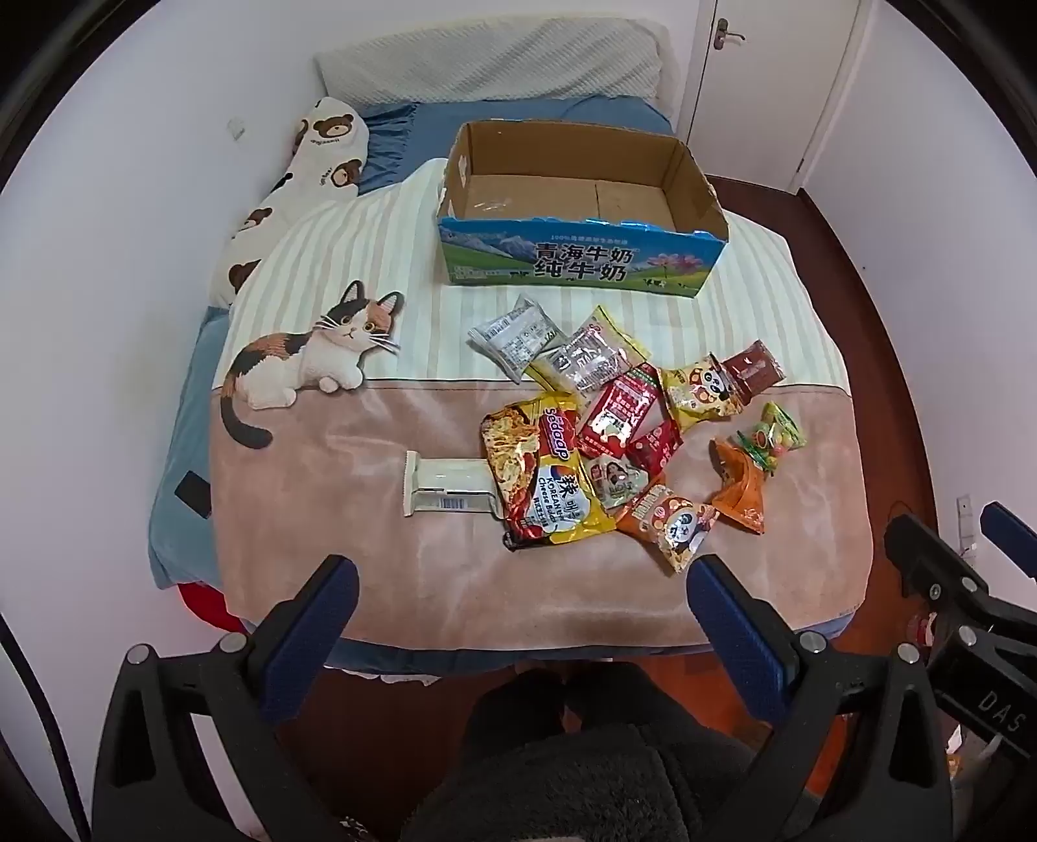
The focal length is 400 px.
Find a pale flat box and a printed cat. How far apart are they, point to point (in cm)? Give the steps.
Pale flat box: pixel (444, 488), depth ≈ 42.1 cm
Printed cat: pixel (311, 353), depth ≈ 43.7 cm
Gap in the image plane ≈ 23.9 cm
Depth gap = 43.7 − 42.1 = 1.6 cm
Straight-line distance = √(gap in the image plane² + depth gap²) = √(23.9² + 1.6²) = 24.0 cm
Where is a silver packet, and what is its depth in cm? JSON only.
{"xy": [514, 337], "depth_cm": 43.9}
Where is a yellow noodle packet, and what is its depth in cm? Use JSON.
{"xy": [548, 472], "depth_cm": 41.3}
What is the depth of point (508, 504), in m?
0.411
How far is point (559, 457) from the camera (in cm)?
41.5
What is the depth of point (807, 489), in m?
0.414
